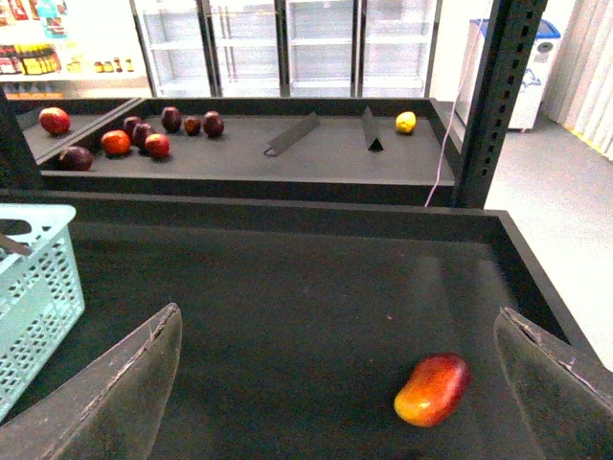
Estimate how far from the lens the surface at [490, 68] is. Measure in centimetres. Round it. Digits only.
66

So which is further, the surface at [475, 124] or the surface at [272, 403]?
surface at [475, 124]

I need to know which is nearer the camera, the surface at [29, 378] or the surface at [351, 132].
surface at [29, 378]

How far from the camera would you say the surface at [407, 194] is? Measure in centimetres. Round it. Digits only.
88

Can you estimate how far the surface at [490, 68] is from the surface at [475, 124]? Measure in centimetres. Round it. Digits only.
10

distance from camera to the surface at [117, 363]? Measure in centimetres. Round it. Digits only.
8

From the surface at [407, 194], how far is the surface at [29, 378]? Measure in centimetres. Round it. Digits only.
76

